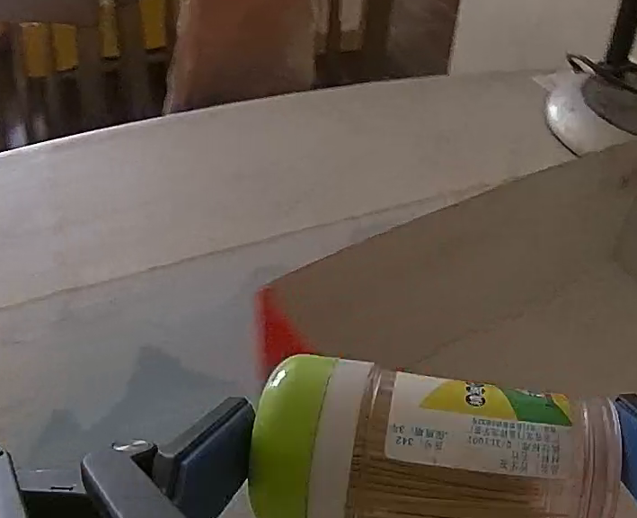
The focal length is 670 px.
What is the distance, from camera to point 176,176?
0.513m

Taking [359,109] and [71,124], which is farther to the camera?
[71,124]

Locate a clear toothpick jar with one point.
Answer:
(440, 461)

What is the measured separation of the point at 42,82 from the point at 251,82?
3.560 feet

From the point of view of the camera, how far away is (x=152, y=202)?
491mm

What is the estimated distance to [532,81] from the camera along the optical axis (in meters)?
0.656

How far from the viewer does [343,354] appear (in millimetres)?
341

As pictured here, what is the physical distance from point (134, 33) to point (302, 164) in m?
0.525

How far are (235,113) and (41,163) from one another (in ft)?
0.573

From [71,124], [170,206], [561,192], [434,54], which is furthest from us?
[434,54]

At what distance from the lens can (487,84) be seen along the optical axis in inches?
25.30

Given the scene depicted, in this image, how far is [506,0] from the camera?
103.0 centimetres

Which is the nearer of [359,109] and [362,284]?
[362,284]

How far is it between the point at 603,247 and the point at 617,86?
23.1 centimetres

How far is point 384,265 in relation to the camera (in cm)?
32.4

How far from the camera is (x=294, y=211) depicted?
0.488m

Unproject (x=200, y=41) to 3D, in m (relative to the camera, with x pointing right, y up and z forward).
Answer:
(-0.183, 0.319, 0.962)

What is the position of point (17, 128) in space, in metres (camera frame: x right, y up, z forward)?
(-0.942, 0.390, 1.914)
